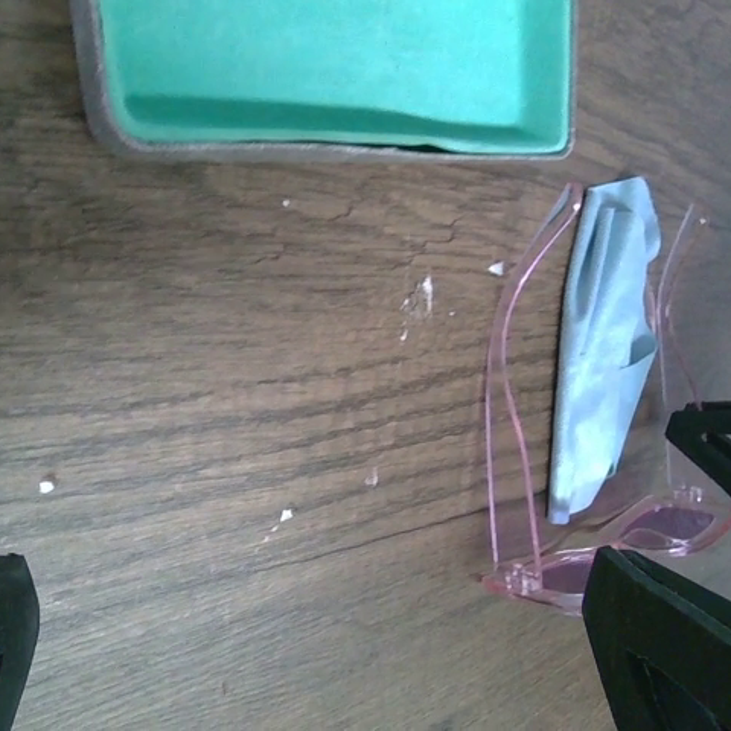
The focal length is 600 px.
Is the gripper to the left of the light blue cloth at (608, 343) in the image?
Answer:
Yes
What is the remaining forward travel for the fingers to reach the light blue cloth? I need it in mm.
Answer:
Close to 169 mm.
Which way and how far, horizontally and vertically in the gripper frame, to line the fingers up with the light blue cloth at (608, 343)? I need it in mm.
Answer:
It's 131 mm right and 27 mm down.
